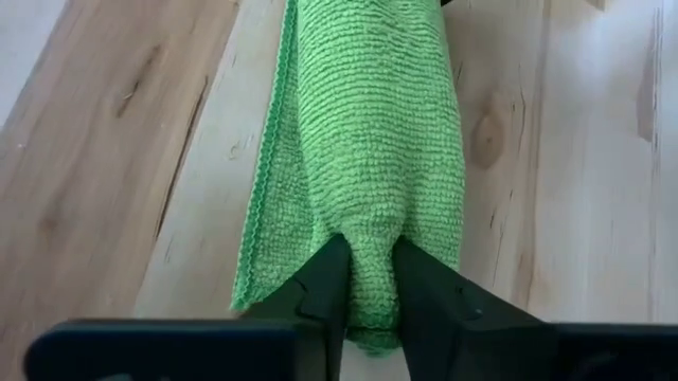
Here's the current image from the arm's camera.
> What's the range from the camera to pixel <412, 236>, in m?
0.097 meters
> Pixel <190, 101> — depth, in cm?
9.7 centimeters
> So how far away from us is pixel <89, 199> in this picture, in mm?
86 millimeters
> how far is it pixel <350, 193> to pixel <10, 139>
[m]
0.084 meters
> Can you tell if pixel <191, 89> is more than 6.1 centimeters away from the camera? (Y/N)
Y
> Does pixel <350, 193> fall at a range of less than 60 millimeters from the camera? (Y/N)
N
